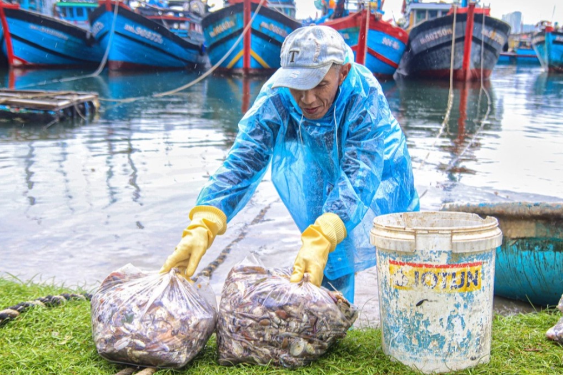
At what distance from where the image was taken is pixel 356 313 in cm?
238

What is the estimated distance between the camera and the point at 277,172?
114 inches

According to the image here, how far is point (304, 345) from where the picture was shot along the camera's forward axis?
7.22 feet

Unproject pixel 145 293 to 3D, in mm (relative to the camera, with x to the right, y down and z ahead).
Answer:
(-497, 387, 2222)

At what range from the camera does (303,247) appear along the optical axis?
222cm

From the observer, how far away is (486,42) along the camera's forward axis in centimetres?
2467

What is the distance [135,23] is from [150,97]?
1175 centimetres

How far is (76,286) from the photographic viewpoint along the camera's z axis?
11.7ft

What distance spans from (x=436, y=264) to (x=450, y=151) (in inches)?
271

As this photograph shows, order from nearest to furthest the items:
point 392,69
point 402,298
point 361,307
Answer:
point 402,298 → point 361,307 → point 392,69

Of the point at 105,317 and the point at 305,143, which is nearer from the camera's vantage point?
the point at 105,317

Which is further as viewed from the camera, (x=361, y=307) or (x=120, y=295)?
(x=361, y=307)

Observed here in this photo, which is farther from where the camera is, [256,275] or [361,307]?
[361,307]

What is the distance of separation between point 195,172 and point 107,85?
1331 centimetres

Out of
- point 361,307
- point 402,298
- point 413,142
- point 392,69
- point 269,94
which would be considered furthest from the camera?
point 392,69

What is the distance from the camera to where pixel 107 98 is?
14.9 m

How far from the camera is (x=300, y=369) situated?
2197mm

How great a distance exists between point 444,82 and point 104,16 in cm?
1428

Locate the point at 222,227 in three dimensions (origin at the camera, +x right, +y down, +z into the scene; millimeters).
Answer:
(-240, 161, 2473)

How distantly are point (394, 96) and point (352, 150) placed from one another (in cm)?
1542

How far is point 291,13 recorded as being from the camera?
32966 millimetres

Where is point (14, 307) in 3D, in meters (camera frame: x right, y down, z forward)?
(-1.21, 0.54, 2.76)

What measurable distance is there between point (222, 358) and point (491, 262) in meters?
1.03
